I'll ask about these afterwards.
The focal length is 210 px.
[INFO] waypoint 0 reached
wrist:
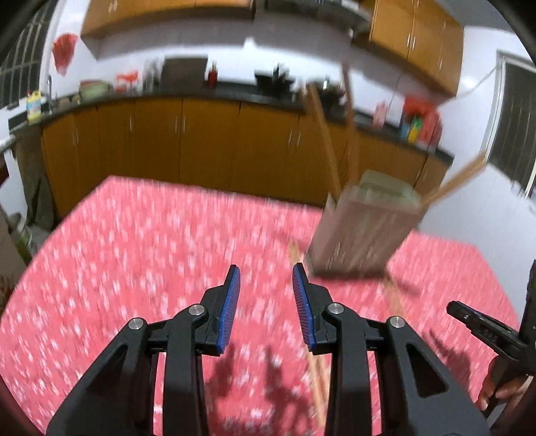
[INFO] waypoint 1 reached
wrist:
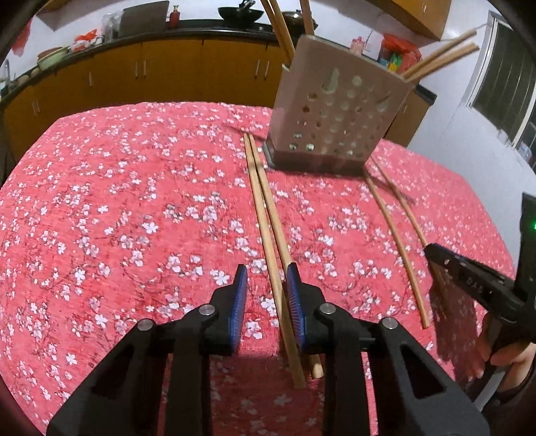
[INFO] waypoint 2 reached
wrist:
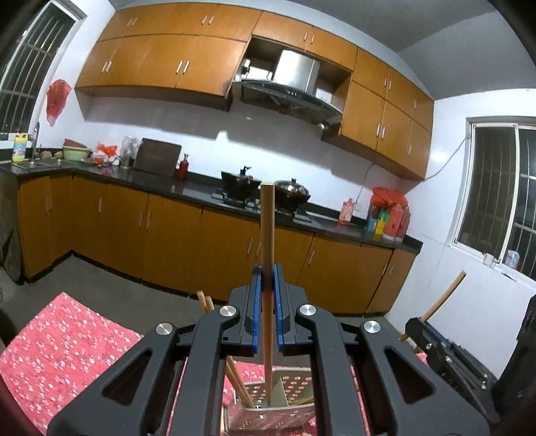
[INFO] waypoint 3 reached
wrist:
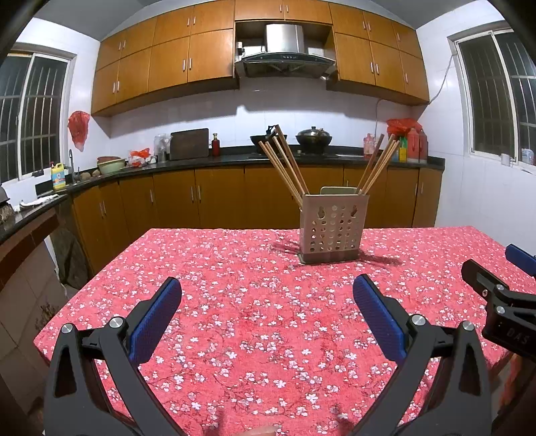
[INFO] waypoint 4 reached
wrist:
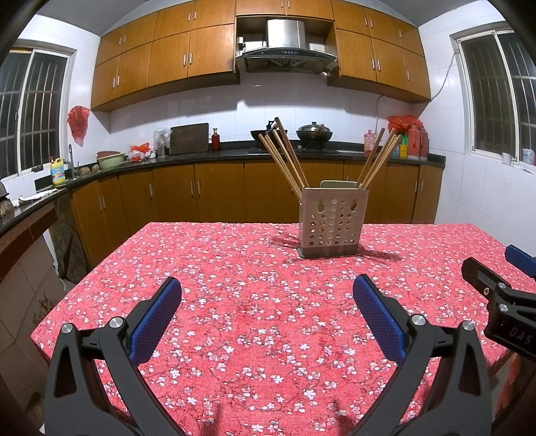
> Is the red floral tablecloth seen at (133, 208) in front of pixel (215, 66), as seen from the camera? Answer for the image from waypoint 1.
Yes.
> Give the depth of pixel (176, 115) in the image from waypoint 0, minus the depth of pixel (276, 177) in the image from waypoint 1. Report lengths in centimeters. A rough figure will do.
92 centimetres.
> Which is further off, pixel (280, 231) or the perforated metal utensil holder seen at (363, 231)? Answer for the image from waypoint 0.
Pixel (280, 231).
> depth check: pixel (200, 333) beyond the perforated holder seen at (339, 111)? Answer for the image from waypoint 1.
No.
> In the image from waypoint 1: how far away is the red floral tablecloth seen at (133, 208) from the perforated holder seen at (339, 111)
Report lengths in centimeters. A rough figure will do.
21 centimetres.
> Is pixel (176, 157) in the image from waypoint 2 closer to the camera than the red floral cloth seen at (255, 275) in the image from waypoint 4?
No.
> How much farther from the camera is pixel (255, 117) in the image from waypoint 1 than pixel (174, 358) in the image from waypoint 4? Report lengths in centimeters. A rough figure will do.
11 centimetres.
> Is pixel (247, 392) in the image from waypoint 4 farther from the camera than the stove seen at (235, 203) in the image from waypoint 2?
No.
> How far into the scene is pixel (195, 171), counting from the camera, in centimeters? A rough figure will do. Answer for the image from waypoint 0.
138 centimetres.
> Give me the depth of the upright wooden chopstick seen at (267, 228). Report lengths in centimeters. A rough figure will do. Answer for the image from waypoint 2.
10 centimetres.
